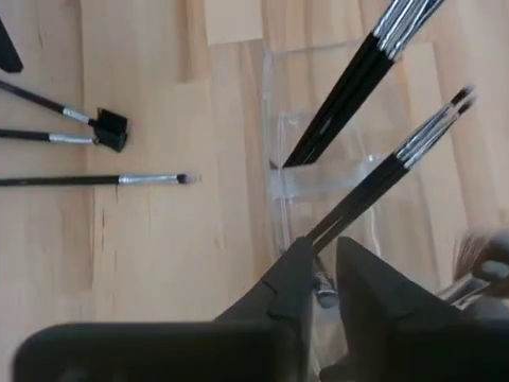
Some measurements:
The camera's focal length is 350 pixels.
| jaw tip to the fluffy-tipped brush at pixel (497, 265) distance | 2 in |
